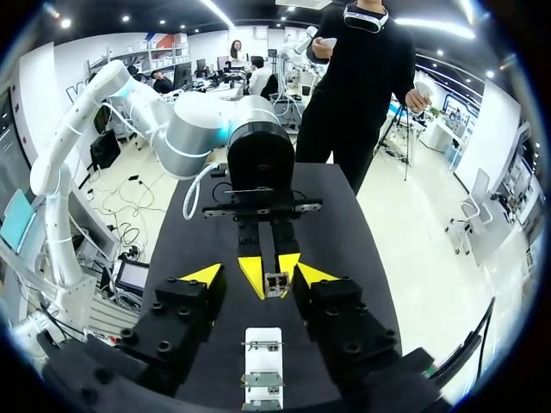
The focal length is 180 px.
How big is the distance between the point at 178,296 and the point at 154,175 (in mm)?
2299

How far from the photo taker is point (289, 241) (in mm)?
171

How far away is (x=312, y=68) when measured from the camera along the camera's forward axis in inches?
75.69

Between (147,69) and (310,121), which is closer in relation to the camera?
(310,121)

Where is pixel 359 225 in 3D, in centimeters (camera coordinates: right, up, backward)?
(30.1, -7.9, -52.7)

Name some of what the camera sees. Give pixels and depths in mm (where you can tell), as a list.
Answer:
- module (275, 284): 102 mm
- white holder (263, 344)

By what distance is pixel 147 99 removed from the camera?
0.319m

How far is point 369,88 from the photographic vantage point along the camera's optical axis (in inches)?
21.63

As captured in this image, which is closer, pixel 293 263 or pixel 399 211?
pixel 293 263

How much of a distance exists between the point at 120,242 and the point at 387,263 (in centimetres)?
236.7

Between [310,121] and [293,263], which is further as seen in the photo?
[310,121]

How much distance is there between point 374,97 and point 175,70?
245.4 centimetres

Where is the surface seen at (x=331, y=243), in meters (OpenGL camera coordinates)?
(0.190, -0.123, -0.490)

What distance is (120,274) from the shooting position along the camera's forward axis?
0.738 meters

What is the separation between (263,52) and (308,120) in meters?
5.066

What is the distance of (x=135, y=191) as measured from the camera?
172.3cm

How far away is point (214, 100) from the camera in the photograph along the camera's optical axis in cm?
28.8

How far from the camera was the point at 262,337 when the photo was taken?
1.044 ft
